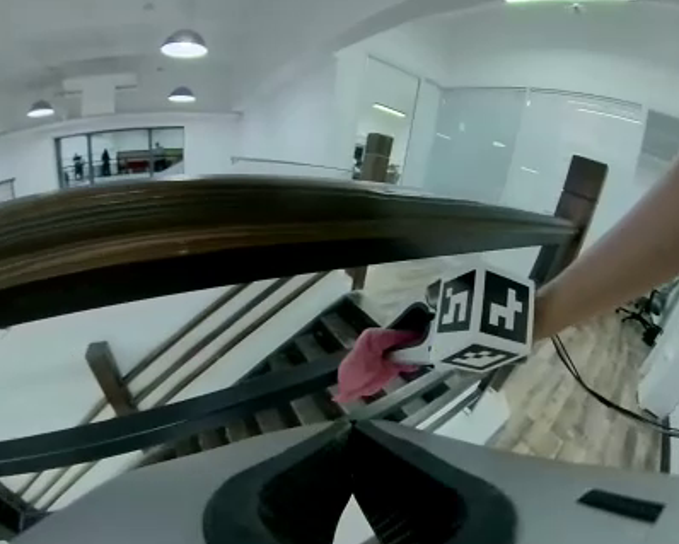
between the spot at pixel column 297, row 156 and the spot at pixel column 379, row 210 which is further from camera The spot at pixel column 297, row 156
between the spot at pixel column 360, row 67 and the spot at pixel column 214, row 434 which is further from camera The spot at pixel column 360, row 67
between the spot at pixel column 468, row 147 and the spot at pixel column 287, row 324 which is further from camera The spot at pixel column 468, row 147
